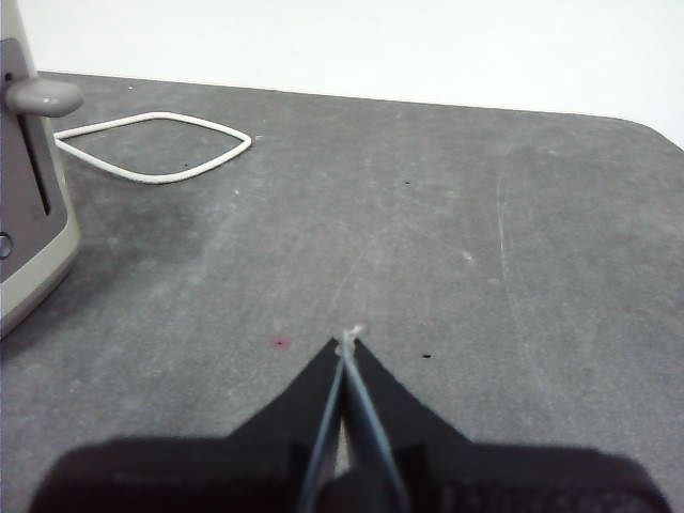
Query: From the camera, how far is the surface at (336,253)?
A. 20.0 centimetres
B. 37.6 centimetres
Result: B. 37.6 centimetres
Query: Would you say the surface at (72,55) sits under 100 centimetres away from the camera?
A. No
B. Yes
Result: B. Yes
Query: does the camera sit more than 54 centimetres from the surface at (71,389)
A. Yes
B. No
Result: B. No
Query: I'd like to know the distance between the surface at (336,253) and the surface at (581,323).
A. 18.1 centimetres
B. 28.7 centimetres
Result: A. 18.1 centimetres
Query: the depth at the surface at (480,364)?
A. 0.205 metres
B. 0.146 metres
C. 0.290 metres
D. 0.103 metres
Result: C. 0.290 metres
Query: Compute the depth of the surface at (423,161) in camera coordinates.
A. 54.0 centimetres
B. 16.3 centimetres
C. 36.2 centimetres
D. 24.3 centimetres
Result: A. 54.0 centimetres
